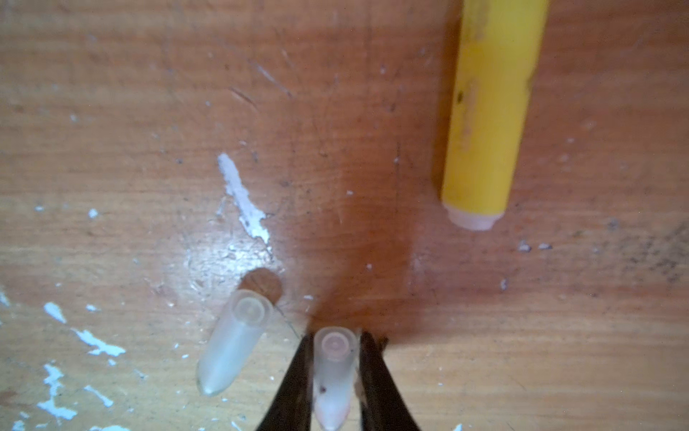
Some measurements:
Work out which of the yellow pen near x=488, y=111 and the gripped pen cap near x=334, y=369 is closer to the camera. yellow pen
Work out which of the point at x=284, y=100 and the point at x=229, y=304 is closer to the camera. point at x=284, y=100
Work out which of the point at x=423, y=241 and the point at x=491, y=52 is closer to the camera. point at x=491, y=52
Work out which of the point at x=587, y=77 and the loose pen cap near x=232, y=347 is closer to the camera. point at x=587, y=77
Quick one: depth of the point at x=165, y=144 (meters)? 0.069
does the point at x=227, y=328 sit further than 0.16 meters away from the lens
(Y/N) N
